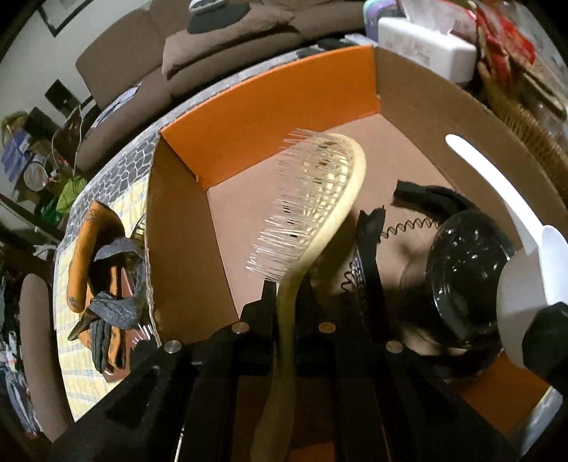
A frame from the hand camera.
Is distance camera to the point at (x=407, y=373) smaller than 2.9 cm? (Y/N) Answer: N.
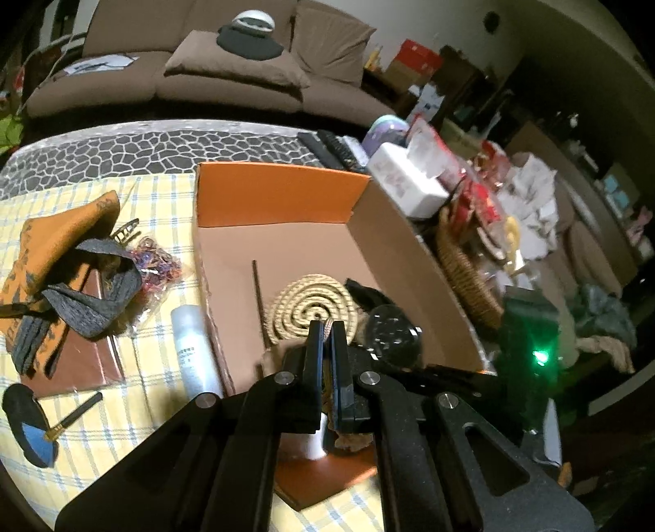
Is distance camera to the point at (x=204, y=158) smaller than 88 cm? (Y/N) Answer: Y.
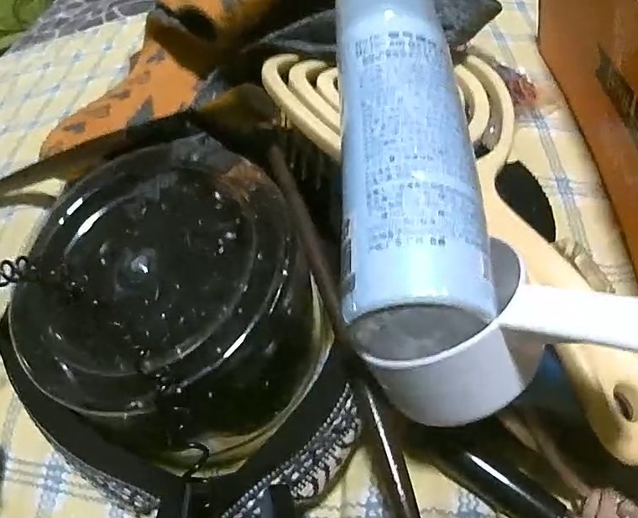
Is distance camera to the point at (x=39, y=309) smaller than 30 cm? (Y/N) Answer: Y.
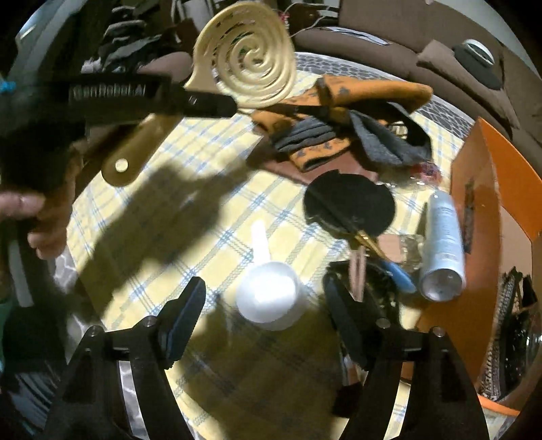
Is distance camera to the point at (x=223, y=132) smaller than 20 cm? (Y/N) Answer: N.
